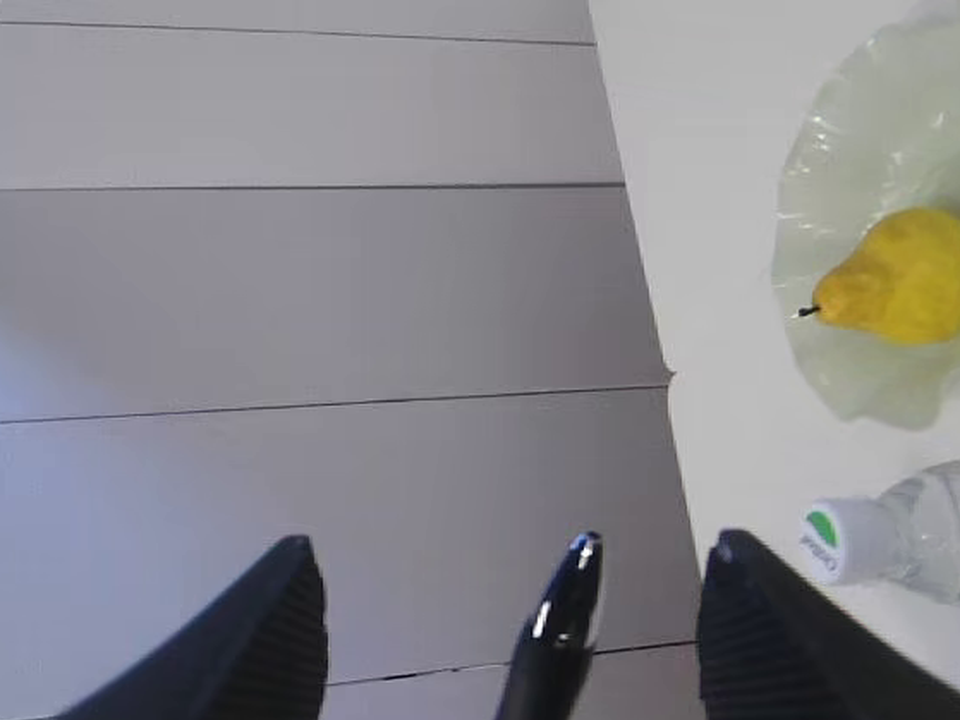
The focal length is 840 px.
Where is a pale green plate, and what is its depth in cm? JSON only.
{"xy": [856, 389], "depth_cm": 51.4}
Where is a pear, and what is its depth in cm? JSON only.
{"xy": [902, 277], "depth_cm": 45.6}
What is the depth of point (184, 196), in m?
1.470
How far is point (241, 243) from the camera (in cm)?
145.7
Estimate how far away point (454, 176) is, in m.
1.605
